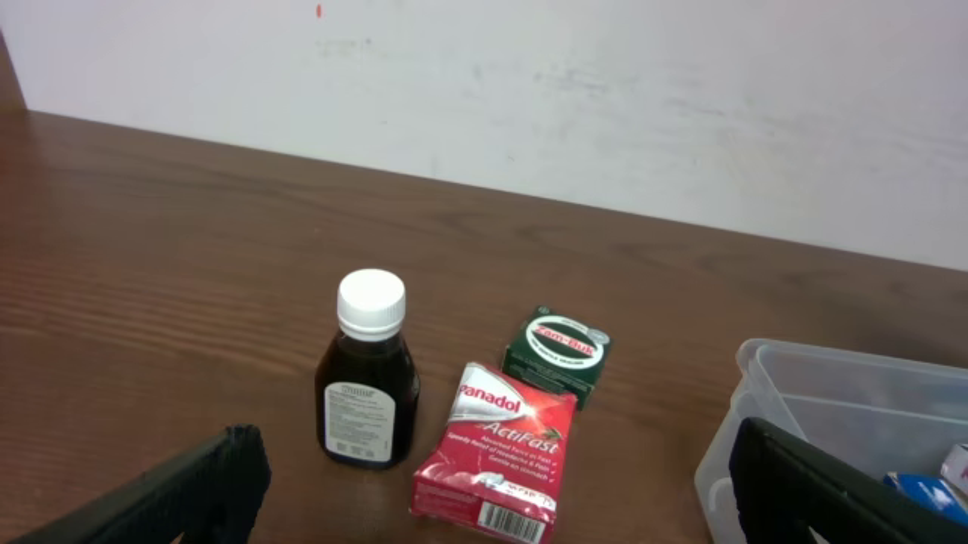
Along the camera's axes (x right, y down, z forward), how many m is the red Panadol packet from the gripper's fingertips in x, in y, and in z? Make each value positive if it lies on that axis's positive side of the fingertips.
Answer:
0.002, 0.065, 0.141
